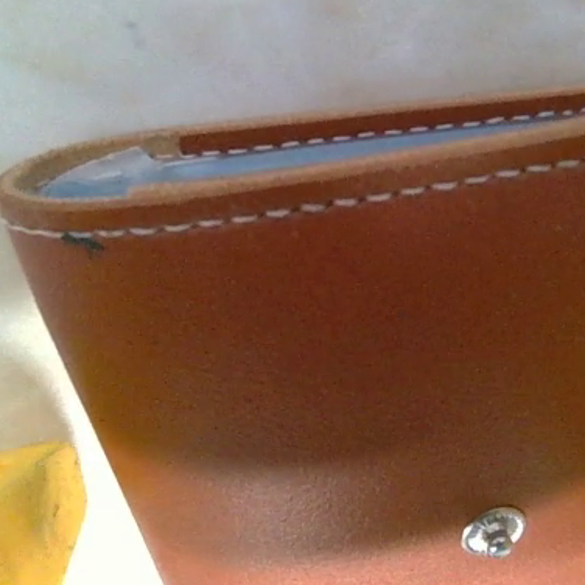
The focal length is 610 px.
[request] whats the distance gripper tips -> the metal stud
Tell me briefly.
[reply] Distance from the fingertips to the metal stud: 2.2 centimeters.
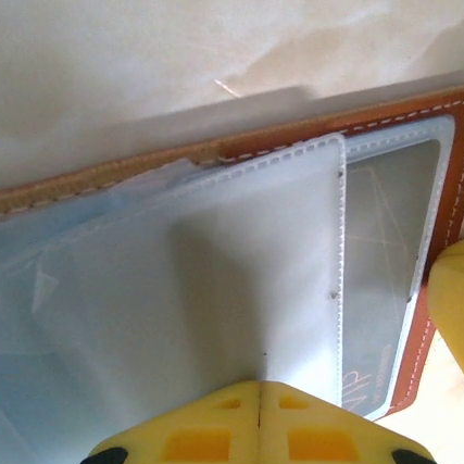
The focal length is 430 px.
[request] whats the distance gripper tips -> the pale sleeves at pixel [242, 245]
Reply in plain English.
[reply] Distance from the fingertips to the pale sleeves at pixel [242, 245]: 4.1 centimeters.
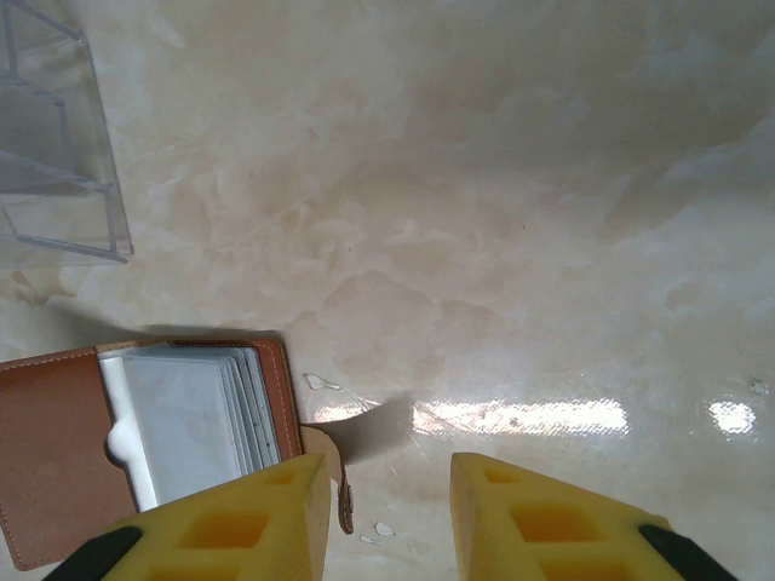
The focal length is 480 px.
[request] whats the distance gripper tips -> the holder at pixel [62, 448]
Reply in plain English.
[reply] Distance from the fingertips to the holder at pixel [62, 448]: 20.8 centimeters.
